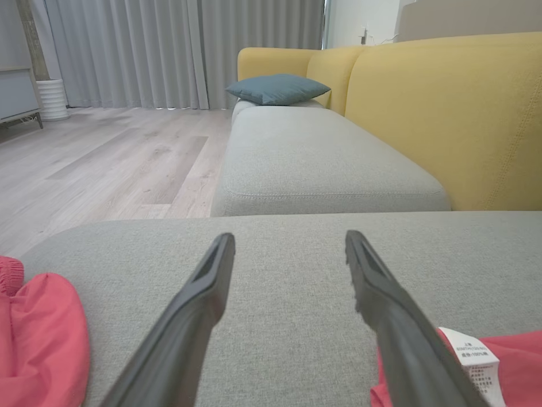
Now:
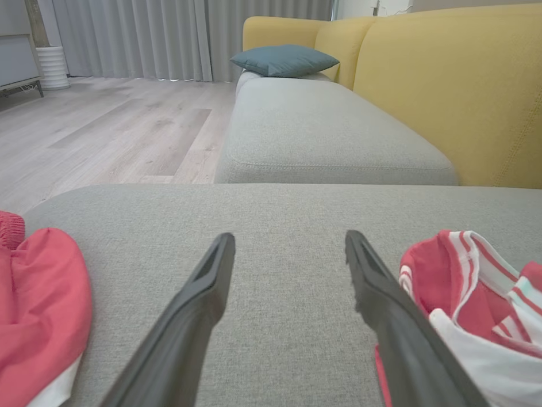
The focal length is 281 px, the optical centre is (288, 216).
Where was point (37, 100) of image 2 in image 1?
[37, 131]
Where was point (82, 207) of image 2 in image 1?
[80, 247]
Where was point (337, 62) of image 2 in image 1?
[328, 89]
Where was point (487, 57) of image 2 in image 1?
[470, 86]
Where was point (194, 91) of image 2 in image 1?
[191, 118]
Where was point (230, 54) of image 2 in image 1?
[226, 83]
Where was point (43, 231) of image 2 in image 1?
[41, 276]
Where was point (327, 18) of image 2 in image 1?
[318, 47]
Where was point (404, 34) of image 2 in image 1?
[391, 64]
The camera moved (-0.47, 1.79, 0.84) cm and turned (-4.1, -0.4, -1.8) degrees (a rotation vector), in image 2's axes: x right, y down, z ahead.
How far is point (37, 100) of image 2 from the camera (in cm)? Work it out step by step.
In image 1: (37, 131)
Lens distortion: too large to triangulate
Depth ≈ 222.0 cm
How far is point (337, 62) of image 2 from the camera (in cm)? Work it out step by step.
In image 1: (328, 89)
Lens distortion: small
Corrected for the turn = (328, 89) rotated by (4.1, 0.4, 1.8) degrees = (336, 65)
Parallax in y = 65 − 62 = 3 px, too small to triangulate
Depth ≈ 164.1 cm
